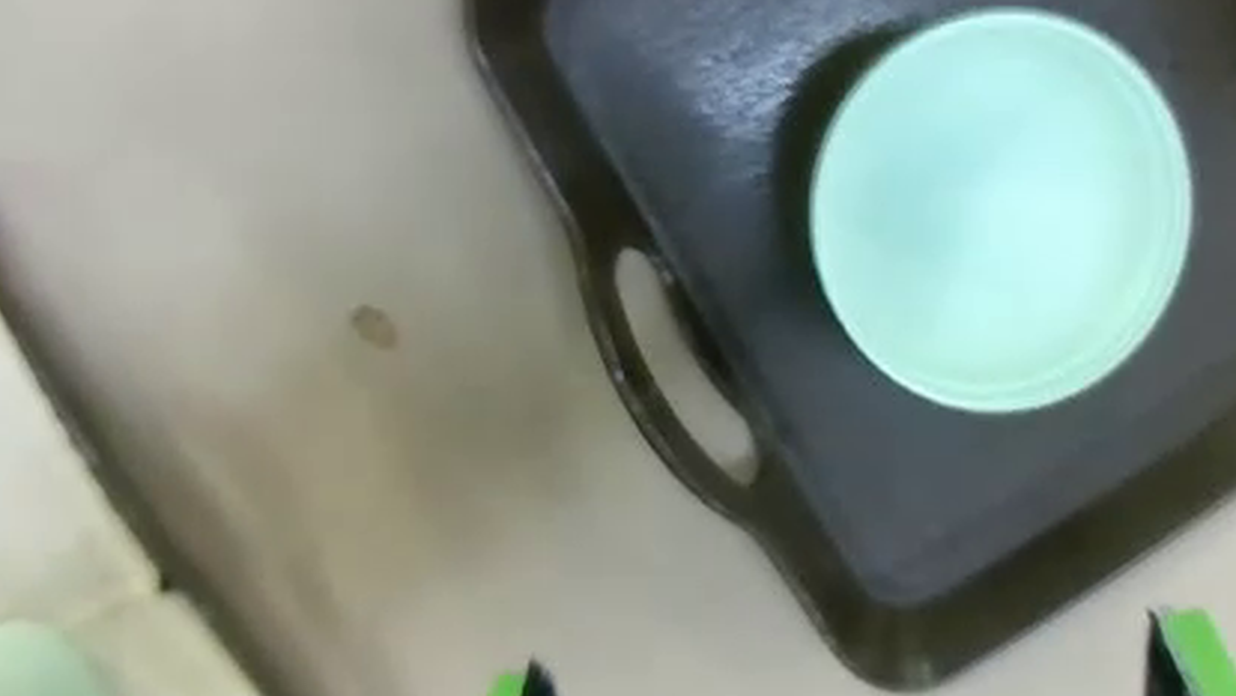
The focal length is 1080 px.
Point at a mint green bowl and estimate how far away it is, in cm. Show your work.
Location: (998, 186)
Edge pixels: (1000, 10), (1000, 410)
Size in pixels = 410 - 10 = 400 px
Physical size ~ 12.2 cm
Distance from the camera = focal length * physical size / size in pixels = 1080 * 12.2 / 400 = 32.9 cm
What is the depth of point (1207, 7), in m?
0.382
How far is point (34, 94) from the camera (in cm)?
27.3
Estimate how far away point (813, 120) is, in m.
0.344
